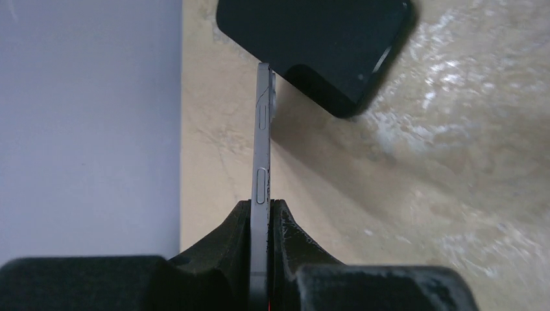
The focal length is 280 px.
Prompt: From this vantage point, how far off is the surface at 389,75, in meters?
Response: 0.152 meters

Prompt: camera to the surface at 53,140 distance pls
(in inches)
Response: 10.4 inches

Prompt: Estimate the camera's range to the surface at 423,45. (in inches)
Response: 5.4 inches

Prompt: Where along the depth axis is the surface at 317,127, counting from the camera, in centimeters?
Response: 19.3 centimeters

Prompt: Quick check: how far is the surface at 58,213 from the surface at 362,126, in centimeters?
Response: 32.6 centimeters

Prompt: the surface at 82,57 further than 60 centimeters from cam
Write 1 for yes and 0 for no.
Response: 0

